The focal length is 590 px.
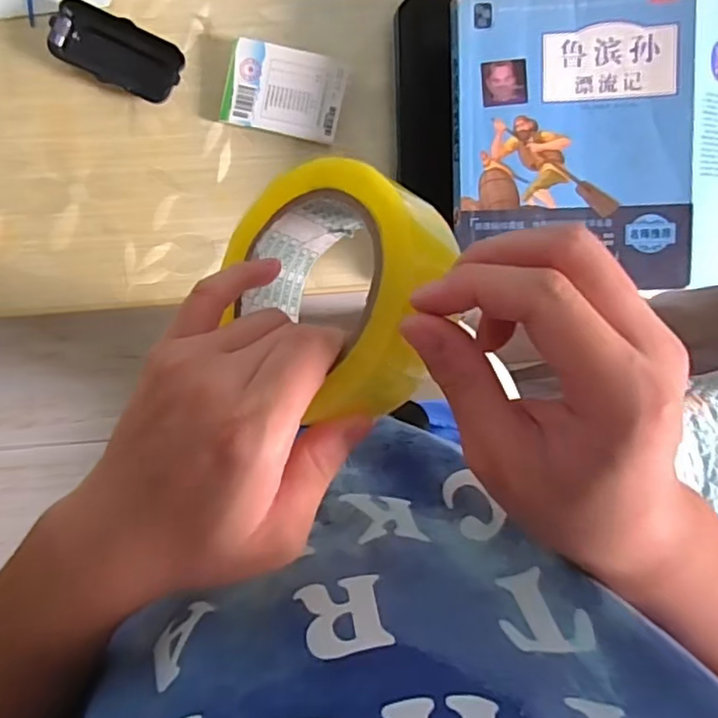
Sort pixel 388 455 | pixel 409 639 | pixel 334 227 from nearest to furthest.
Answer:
pixel 409 639 → pixel 334 227 → pixel 388 455

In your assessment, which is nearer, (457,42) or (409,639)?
(409,639)

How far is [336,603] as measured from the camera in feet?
0.790

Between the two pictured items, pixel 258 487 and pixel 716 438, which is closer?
pixel 258 487

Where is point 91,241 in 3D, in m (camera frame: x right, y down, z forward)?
(-0.243, -0.107, 0.500)

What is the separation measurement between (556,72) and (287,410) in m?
0.367

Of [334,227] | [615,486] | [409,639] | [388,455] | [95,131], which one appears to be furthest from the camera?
[95,131]

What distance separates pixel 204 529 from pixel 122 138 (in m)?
0.401

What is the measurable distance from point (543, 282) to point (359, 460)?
7.02 inches

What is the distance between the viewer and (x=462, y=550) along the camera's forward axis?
0.890ft

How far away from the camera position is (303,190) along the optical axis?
252 mm

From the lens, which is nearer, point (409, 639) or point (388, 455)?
point (409, 639)

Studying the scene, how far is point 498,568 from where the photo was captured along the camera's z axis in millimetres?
264

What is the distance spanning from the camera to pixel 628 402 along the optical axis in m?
0.187

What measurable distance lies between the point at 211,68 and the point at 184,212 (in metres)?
0.128

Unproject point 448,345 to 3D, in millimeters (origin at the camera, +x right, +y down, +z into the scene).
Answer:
(30, -6, 212)

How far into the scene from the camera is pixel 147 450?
216 mm

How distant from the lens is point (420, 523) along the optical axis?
0.944 ft

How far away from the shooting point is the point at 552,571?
0.252m

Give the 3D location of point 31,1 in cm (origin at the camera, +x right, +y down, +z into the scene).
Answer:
(-28.0, -30.5, 44.1)

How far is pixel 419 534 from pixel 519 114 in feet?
1.059

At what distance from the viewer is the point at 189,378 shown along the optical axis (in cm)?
21.2

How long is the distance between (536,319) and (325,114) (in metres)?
0.370
